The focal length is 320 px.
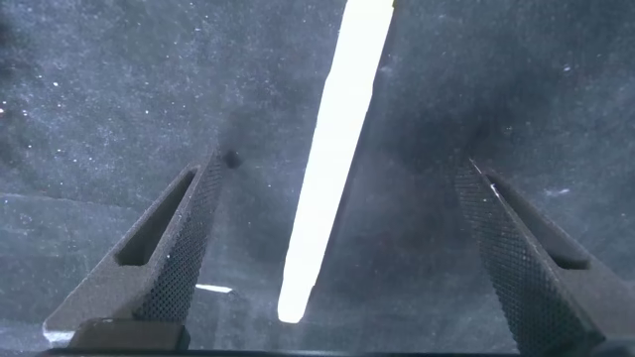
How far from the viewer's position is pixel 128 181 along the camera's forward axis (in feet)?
0.440

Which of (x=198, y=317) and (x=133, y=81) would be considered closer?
(x=133, y=81)

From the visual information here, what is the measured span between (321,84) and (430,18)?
40 millimetres

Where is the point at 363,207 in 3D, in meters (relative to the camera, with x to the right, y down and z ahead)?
(0.021, 0.011, 0.140)

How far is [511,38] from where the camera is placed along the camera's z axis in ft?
0.343

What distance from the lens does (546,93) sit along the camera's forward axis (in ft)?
0.373

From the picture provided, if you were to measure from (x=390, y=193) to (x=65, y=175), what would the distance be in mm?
135

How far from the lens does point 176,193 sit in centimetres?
10.0

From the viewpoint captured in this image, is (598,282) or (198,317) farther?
(198,317)

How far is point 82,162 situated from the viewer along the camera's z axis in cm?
12.9

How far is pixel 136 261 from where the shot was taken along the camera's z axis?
0.081 m

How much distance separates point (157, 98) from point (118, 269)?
0.215 feet

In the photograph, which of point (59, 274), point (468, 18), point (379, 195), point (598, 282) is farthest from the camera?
point (59, 274)

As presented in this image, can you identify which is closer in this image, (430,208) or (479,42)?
(479,42)

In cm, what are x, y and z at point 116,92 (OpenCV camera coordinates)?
(-7.1, -3.2, 11.4)

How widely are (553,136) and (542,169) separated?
0.047ft

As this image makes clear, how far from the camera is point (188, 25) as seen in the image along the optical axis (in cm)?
10.3

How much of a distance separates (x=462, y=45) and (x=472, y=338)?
0.166m

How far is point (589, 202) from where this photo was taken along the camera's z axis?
138mm

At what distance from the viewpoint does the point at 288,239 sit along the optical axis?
0.491 ft

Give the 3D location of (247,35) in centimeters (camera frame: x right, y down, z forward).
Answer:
(-2.2, -4.8, 10.5)

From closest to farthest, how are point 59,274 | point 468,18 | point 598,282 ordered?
1. point 598,282
2. point 468,18
3. point 59,274

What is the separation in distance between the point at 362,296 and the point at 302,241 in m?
0.049
